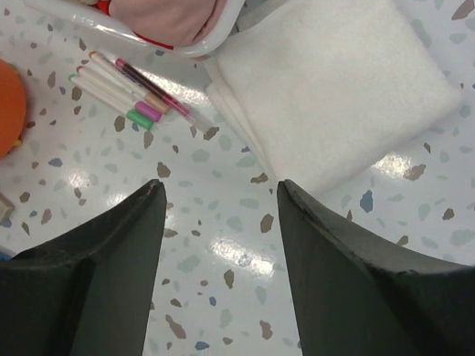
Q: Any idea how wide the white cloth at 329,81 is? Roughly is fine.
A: 189 mm
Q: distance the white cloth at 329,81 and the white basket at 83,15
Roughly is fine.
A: 235 mm
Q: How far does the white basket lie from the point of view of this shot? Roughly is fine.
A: 323 mm
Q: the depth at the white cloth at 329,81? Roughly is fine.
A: 341 mm
